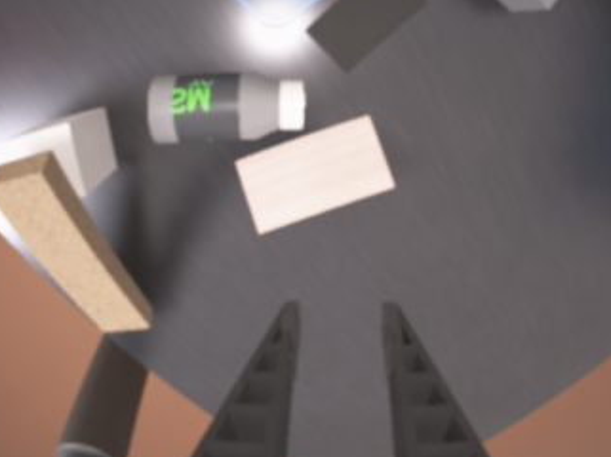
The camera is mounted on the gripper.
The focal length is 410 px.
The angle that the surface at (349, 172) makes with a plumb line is 63°.
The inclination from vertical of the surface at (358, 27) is 47°.
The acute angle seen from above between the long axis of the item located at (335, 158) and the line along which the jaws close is 17°.
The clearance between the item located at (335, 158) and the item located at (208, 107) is 19 mm.
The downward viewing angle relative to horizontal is 65°.
